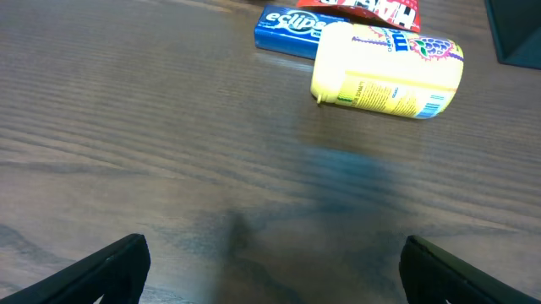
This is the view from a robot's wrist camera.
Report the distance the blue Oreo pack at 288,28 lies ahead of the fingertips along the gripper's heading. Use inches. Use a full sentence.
The gripper's remaining advance to be level with the blue Oreo pack at 288,28 is 7.2 inches.
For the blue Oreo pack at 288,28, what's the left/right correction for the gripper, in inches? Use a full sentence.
In the left-right direction, the blue Oreo pack at 288,28 is displaced from the claw by 0.5 inches to the right.
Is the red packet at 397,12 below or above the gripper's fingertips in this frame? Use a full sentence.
In the frame, the red packet at 397,12 is above the gripper's fingertips.
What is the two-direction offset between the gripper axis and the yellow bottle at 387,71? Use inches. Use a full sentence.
The gripper should go 2.9 inches to the right and 1.7 inches up.
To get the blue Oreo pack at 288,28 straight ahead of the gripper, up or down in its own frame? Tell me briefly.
It's up.
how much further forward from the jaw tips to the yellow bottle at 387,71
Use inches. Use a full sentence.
The fingertips would draw even with the yellow bottle at 387,71 after a forward move of 4.3 inches.
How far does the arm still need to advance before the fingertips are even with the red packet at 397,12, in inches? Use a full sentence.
Depth-wise, along the approach, the red packet at 397,12 lies in front of the fingers by 8.1 inches.
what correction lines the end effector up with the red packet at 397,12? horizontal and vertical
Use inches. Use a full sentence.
Relative to where the gripper currently aims, the red packet at 397,12 lies 4.4 inches to the right and 3.1 inches up.
